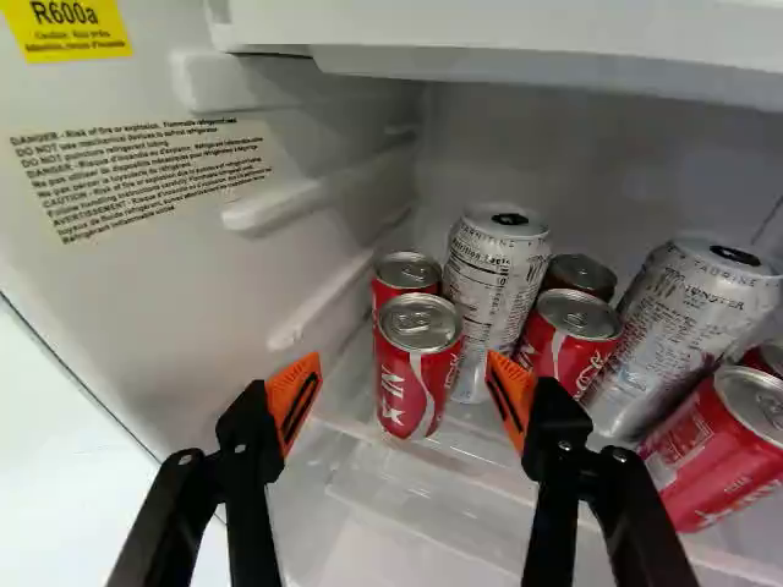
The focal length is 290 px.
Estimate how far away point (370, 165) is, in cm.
25.1
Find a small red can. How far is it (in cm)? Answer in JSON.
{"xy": [415, 385], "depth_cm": 17.9}
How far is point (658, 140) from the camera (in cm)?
26.7
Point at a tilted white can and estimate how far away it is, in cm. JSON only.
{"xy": [688, 323], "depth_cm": 16.1}
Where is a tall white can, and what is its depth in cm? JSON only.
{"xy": [496, 275], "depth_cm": 17.6}
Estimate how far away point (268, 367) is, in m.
0.193
